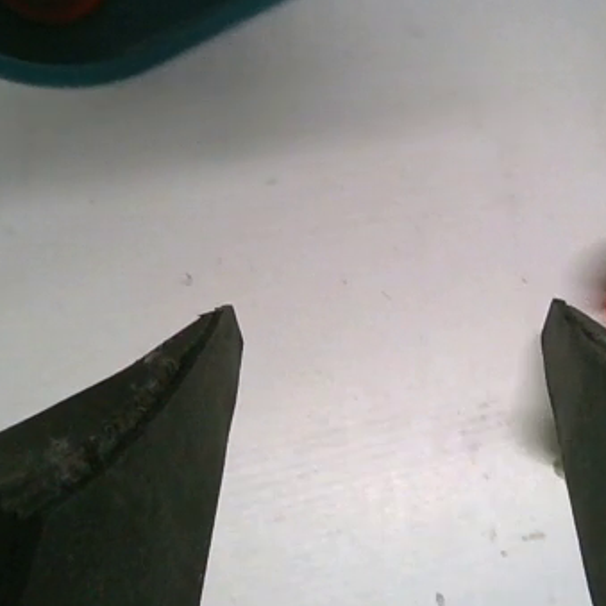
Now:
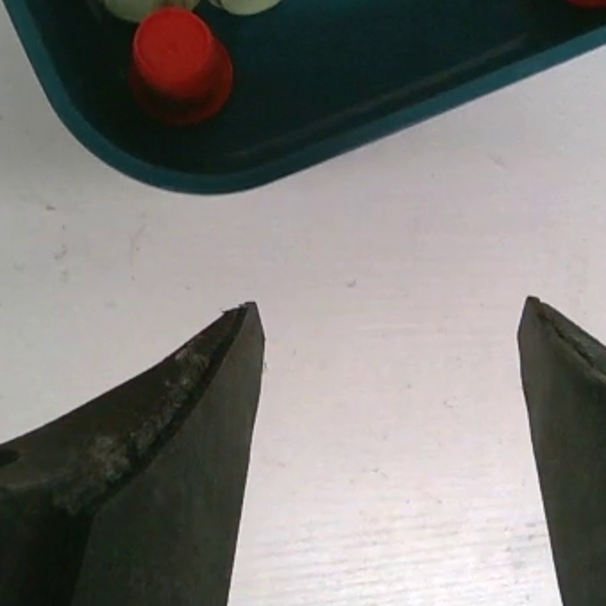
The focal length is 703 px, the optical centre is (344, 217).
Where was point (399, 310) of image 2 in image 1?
[326, 203]
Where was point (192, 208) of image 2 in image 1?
[85, 115]
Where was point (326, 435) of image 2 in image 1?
[263, 342]
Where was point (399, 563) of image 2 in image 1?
[354, 461]
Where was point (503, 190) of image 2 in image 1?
[424, 64]
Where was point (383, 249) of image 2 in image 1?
[302, 140]
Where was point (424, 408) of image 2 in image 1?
[363, 302]
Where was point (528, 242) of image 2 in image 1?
[456, 117]
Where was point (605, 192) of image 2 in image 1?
[532, 56]
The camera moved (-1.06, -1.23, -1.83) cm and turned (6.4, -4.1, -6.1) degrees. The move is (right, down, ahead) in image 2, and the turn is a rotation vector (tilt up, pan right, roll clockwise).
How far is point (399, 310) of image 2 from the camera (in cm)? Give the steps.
Same point in image 1: (326, 203)
Lens distortion: small
With the camera's turn undone = (326, 203) rotated by (-6.4, 4.1, 6.1) degrees = (374, 282)
Parallax in y = 282 - 310 = -28 px
Pixels from centre = 282 - 217 = 65 px
Depth = (focal length * move down - pixels from centre * move ahead) / parallax = (703 * (-1.23) - 65 * (-1.83)) / (-28) = (-864.69 - (-118.95)) / (-28) = -745.74 / (-28) = 26.6 cm
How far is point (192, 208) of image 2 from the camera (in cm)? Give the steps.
Same point in image 1: (85, 115)
Lens distortion: small
With the camera's turn undone = (85, 115) rotated by (-6.4, 4.1, 6.1) degrees = (151, 172)
Parallax in x = 151 - 192 = -41 px
Pixels from centre = 151 - 344 = -193 px
Depth = (focal length * move right - pixels from centre * move ahead) / parallax = (703 * (-1.06) - (-193) * (-1.83)) / (-41) = (-745.18 - 353.19) / (-41) = -1098.37 / (-41) = 26.8 cm
